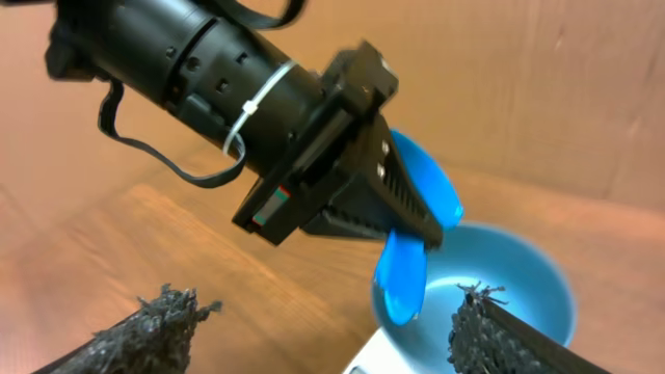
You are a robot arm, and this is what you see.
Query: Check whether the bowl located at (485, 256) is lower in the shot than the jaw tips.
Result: no
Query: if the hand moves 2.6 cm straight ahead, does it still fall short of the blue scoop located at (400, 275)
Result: yes
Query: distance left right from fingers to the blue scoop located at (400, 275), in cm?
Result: right: 3.2 cm
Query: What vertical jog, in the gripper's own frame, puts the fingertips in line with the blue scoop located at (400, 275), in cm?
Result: down: 2.9 cm
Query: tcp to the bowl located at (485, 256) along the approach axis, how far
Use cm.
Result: approx. 22.4 cm
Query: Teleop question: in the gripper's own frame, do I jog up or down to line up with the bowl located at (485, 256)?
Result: down
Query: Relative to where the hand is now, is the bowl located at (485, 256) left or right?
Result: right
